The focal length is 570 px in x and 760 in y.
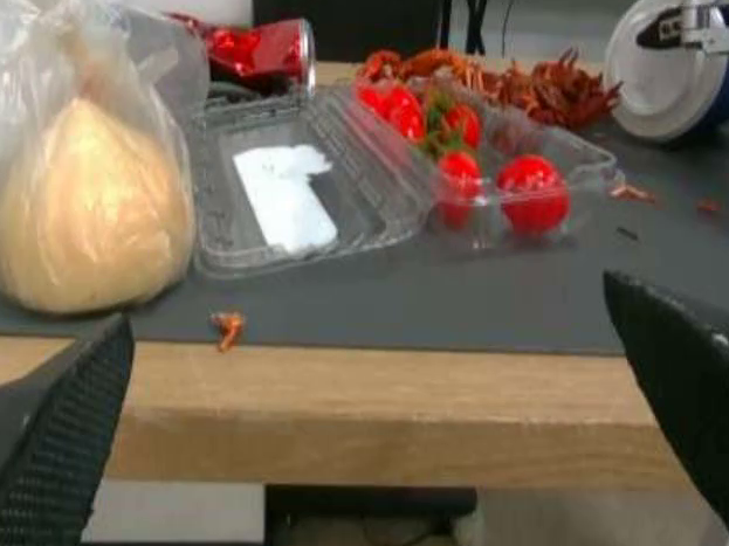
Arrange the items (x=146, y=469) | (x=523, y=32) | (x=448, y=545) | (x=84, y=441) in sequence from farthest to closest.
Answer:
(x=523, y=32)
(x=448, y=545)
(x=146, y=469)
(x=84, y=441)

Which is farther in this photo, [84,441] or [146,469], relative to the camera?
[146,469]

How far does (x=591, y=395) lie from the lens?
7.79 inches

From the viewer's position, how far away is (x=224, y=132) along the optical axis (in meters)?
0.383

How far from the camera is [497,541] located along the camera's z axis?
1.210m

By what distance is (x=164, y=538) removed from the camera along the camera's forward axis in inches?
41.45

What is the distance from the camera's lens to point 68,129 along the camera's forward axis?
0.652ft

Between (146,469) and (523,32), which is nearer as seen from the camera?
(146,469)

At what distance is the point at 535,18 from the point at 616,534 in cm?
207.1

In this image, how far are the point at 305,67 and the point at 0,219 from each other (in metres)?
0.293

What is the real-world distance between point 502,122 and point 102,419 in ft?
1.029

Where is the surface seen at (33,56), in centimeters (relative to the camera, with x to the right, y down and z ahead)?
(-12.1, -5.9, 19.5)

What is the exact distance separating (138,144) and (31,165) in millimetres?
39

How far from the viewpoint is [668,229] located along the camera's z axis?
0.321m

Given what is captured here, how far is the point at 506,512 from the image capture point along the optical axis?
4.182 ft

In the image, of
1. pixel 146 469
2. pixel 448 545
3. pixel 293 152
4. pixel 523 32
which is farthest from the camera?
pixel 523 32

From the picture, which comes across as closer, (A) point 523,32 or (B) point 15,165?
(B) point 15,165

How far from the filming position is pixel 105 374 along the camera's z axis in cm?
9.8

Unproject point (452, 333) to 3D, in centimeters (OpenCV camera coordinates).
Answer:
(3.3, 1.7, 21.9)

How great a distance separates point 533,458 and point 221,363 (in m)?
0.107

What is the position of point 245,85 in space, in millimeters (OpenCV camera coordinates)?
(-99, -116, 462)

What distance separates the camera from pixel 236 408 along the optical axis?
0.180m

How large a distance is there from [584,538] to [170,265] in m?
1.235
